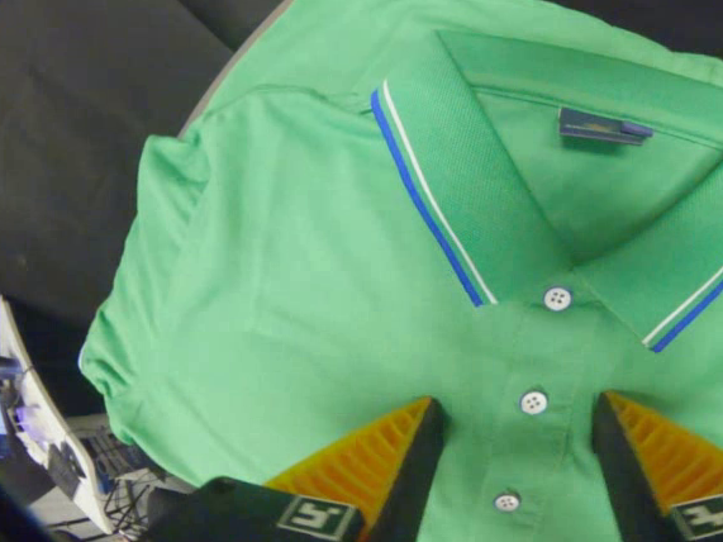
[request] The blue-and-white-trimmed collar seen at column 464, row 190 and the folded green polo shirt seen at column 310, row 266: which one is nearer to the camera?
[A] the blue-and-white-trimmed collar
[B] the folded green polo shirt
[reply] A
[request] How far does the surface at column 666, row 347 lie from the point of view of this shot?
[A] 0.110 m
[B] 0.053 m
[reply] A
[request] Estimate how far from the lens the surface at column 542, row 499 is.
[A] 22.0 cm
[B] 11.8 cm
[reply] B
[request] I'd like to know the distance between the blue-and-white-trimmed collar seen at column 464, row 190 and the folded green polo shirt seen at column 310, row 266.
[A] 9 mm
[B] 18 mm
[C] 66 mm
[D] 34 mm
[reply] C
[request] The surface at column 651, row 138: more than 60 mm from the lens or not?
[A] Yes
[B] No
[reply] A
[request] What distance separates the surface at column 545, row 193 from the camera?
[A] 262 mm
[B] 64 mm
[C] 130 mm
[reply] C
